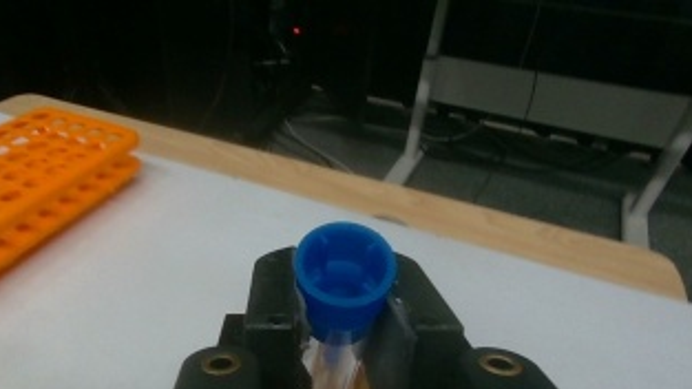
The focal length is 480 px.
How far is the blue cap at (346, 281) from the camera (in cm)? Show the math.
True size ≈ 2.1 cm
Edges: (346, 224), (346, 334)
Size in the image = 334 - 224 = 110 px
Depth = focal length * true size / size in the image = 480 * 2.1 / 110 = 9.2 cm
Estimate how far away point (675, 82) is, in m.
1.551
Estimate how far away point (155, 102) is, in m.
1.716
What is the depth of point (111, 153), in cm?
41.2
